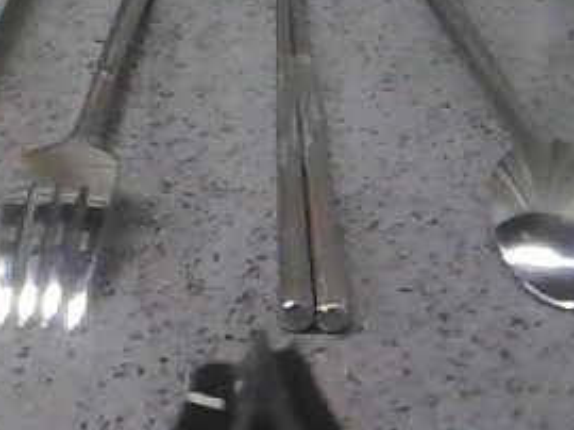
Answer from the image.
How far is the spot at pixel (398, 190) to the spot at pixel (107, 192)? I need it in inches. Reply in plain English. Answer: The spot at pixel (398, 190) and the spot at pixel (107, 192) are 3 inches apart.
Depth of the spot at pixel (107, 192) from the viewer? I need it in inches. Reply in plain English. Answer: In camera coordinates, the spot at pixel (107, 192) has a depth of 9 inches.
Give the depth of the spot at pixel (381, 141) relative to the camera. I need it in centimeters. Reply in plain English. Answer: Seen from the camera, the spot at pixel (381, 141) lies at a depth of 28 centimeters.
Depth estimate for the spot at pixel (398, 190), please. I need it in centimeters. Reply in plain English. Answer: The camera sees the spot at pixel (398, 190) at a depth of 26 centimeters.
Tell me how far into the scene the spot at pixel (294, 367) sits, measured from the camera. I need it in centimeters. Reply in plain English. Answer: The camera sees the spot at pixel (294, 367) at a depth of 11 centimeters.
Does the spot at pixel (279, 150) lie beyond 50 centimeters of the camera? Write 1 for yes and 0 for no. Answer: 0
